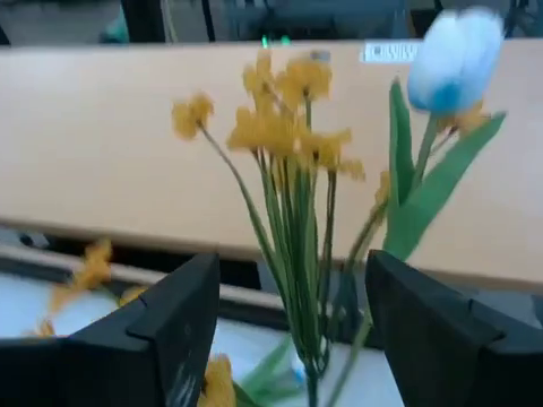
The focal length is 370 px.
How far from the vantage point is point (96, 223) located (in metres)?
0.537

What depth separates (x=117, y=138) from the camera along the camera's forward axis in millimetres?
716

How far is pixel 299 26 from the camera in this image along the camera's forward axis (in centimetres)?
243.3

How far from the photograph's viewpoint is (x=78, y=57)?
1099 millimetres

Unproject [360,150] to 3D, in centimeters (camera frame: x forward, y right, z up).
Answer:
(61.6, 14.7, 8.7)

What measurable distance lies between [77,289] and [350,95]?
0.610 meters

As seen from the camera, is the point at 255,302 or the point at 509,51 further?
the point at 509,51

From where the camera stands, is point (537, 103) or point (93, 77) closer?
point (537, 103)

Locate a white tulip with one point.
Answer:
(454, 58)

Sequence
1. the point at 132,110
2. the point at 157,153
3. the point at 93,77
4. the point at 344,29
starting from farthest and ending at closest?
the point at 344,29 > the point at 93,77 > the point at 132,110 > the point at 157,153

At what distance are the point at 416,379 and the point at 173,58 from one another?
1.085 m

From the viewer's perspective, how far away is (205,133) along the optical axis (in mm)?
653

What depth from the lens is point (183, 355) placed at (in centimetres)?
7.1

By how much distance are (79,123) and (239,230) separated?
503mm

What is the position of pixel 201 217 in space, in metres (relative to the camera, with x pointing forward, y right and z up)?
(0.529, -0.101, -0.021)

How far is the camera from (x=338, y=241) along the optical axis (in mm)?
476

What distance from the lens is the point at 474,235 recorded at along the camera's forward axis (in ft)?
1.525

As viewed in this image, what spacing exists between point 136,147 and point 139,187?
0.420ft
